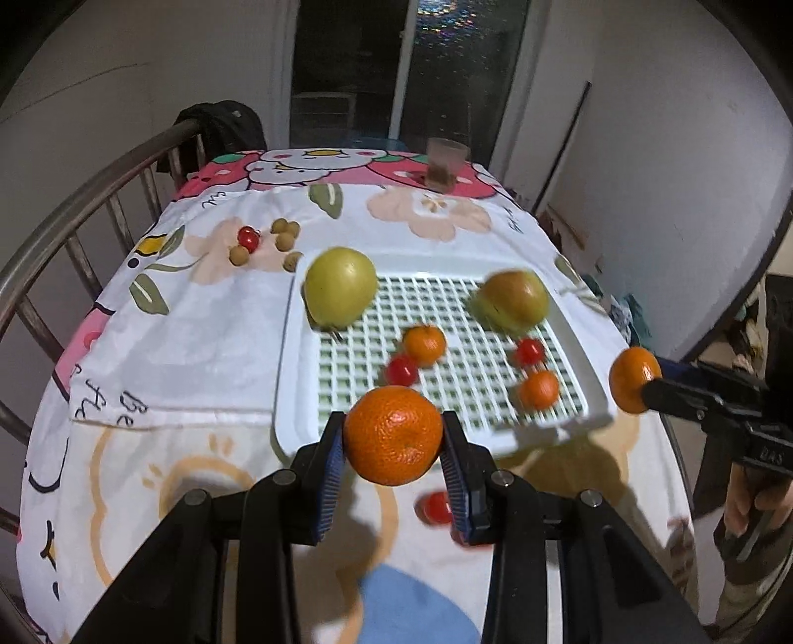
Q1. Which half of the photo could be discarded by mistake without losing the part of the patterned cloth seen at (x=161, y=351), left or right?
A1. right

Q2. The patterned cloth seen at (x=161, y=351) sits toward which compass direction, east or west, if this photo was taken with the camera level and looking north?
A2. west

